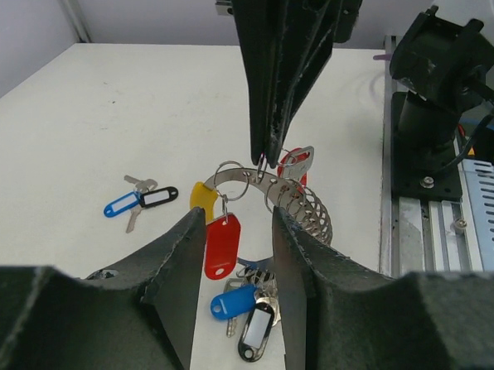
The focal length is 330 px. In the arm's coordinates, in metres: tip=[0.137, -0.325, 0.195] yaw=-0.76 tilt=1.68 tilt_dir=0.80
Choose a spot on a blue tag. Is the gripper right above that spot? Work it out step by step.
Blue tag: at (238, 301)
Where the gripper would land: (265, 345)
Error right in the image ≈ -0.021 m
Error up in the image ≈ 0.034 m
Image right, in the arm's axes = (cos(yaw), sin(yaw)) = (cos(-0.76), sin(-0.76)) = (0.725, -0.689)
Image up, in the arm's axes = (-sin(yaw), cos(yaw)) = (0.689, 0.725)
Move = error right × image right + error up × image up = -0.021 × (0.725, -0.689) + 0.034 × (0.689, 0.725) = (0.008, 0.039) m
Goal = tip + move = (0.137, -0.325) + (0.008, 0.039) = (0.145, -0.286) m
Distance to move = √(0.008² + 0.039²) = 0.040 m
Lined up (within 0.02 m)? 0.040 ≥ 0.02, so no
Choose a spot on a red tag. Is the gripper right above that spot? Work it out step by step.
Red tag: at (221, 233)
Where the gripper would land: (265, 345)
Error right in the image ≈ -0.016 m
Error up in the image ≈ 0.022 m
Image right, in the arm's axes = (cos(yaw), sin(yaw)) = (cos(-0.76), sin(-0.76)) = (0.725, -0.689)
Image up, in the arm's axes = (-sin(yaw), cos(yaw)) = (0.689, 0.725)
Move = error right × image right + error up × image up = -0.016 × (0.725, -0.689) + 0.022 × (0.689, 0.725) = (0.004, 0.027) m
Goal = tip + move = (0.137, -0.325) + (0.004, 0.027) = (0.141, -0.298) m
Distance to move = √(0.004² + 0.027²) = 0.027 m
Lined up (within 0.02 m)? 0.027 ≥ 0.02, so no
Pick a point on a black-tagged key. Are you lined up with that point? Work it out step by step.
Black-tagged key: at (155, 198)
Where the gripper would land: (265, 345)
Error right in the image ≈ -0.125 m
Error up in the image ≈ 0.168 m
Image right, in the arm's axes = (cos(yaw), sin(yaw)) = (cos(-0.76), sin(-0.76)) = (0.725, -0.689)
Image up, in the arm's axes = (-sin(yaw), cos(yaw)) = (0.689, 0.725)
Move = error right × image right + error up × image up = -0.125 × (0.725, -0.689) + 0.168 × (0.689, 0.725) = (0.025, 0.208) m
Goal = tip + move = (0.137, -0.325) + (0.025, 0.208) = (0.162, -0.117) m
Distance to move = √(0.025² + 0.208²) = 0.209 m
Lined up (within 0.02 m)? 0.209 ≥ 0.02, so no
